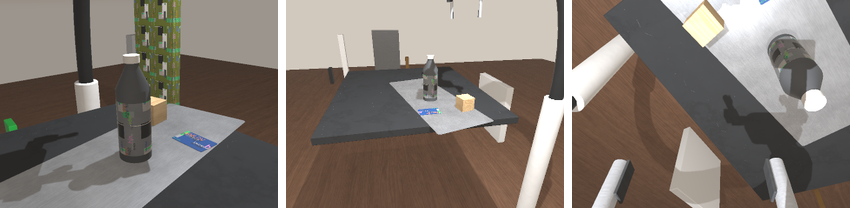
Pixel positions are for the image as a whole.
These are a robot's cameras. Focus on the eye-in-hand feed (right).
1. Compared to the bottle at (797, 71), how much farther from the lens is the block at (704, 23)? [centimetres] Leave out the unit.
5.8
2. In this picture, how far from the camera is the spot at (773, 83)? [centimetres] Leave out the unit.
48.6
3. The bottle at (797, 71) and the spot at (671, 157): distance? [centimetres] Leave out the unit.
192.6
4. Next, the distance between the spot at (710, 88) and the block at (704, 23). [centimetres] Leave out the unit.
18.2
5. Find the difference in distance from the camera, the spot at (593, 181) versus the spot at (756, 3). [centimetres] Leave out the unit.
202.3
